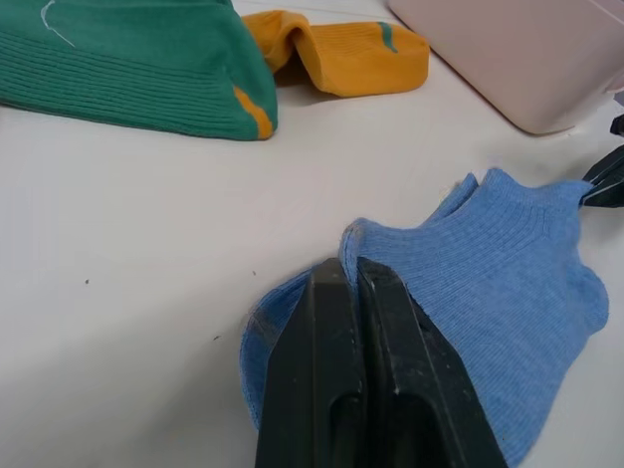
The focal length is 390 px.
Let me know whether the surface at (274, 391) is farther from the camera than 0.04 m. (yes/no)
Yes
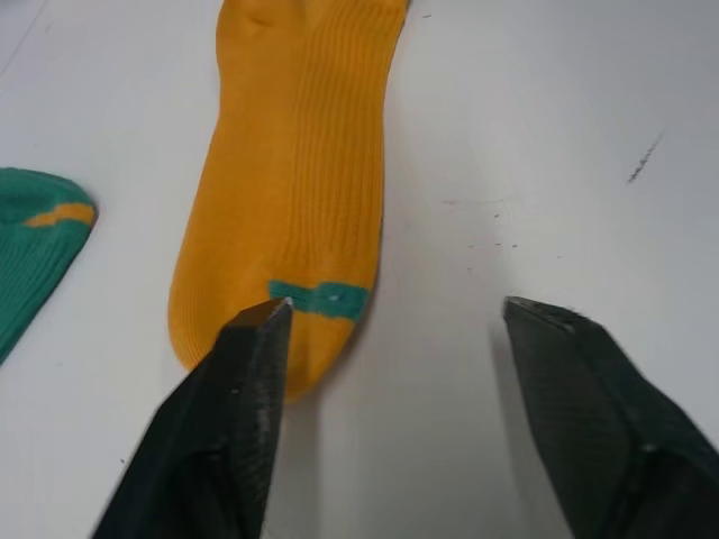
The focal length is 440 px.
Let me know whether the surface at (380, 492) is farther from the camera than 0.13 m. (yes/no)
No
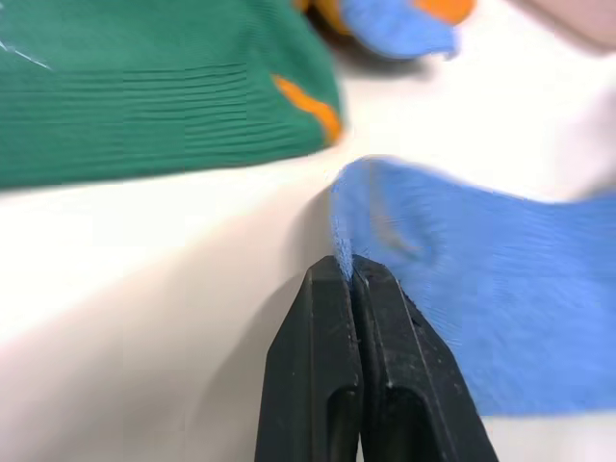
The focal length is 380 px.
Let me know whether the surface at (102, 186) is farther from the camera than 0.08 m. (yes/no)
Yes
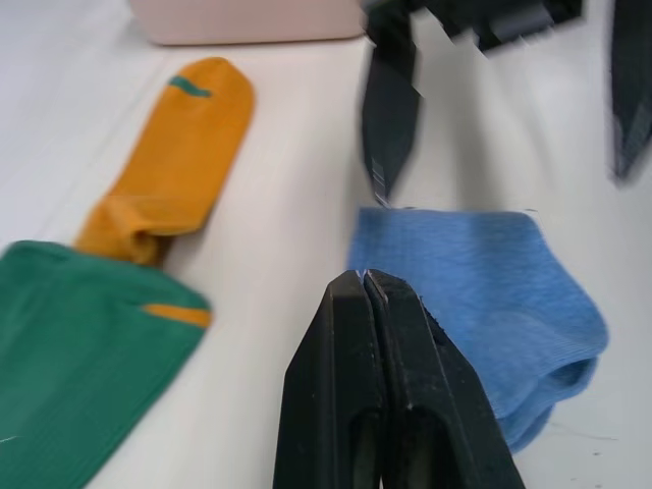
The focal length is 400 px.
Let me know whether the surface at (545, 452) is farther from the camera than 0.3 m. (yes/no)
No
